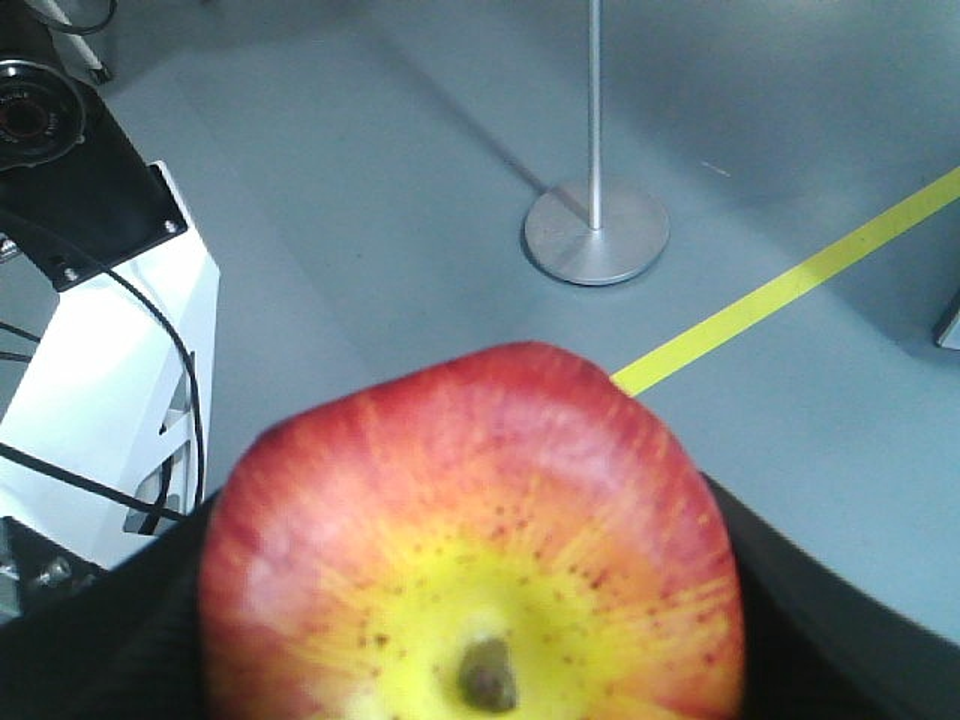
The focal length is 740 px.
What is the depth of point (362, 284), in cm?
148.0
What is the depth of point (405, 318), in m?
1.414
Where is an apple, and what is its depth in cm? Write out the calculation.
Location: (473, 497)
Endpoints: (207, 531), (726, 531)
Apparent span = 726 - 207 = 519 px
Physical span ≈ 6.2 cm
Distance = focal length × physical span / apparent span = 740 × 6.2 / 519 = 8.8 cm
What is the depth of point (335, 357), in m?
1.379
